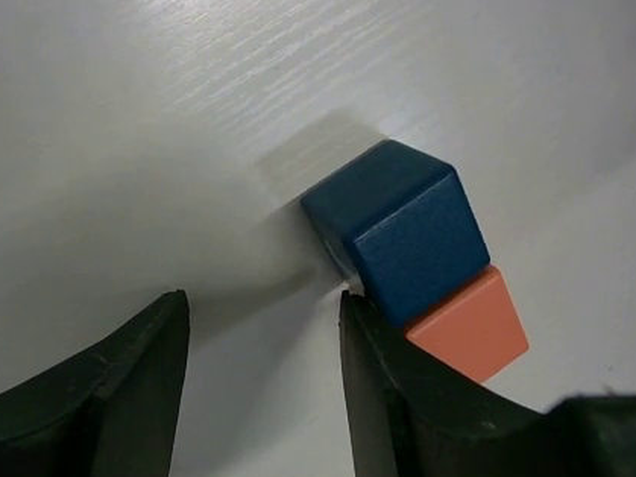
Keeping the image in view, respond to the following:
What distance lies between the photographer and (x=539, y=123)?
17.1cm

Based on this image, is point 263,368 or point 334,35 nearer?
point 334,35

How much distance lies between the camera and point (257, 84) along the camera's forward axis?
13.7 centimetres

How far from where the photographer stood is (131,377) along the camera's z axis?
96 millimetres

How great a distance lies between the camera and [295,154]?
147 mm

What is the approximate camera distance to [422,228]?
13.4cm

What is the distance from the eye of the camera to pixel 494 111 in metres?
0.164

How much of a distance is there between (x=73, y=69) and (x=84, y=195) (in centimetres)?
2.8

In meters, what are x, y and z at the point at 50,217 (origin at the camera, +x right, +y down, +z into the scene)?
(-0.060, -0.005, 0.131)

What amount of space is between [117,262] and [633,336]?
185mm

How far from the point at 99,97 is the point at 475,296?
0.099m

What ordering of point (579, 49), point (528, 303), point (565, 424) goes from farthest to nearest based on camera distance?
point (528, 303) > point (579, 49) > point (565, 424)

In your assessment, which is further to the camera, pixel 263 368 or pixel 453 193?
pixel 263 368

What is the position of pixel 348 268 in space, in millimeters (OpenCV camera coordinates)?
(7, 7, 145)

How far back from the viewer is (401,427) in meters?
0.076

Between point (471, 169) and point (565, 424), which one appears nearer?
point (565, 424)

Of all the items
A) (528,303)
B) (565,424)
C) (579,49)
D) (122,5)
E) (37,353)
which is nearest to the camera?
(565,424)

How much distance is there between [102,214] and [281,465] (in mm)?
98

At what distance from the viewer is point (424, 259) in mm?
137

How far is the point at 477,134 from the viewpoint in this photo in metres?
0.165

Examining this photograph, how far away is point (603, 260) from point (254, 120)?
0.131 meters

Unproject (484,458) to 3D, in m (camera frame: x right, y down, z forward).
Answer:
(0.013, 0.017, 0.046)

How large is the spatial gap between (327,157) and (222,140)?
2.8 centimetres
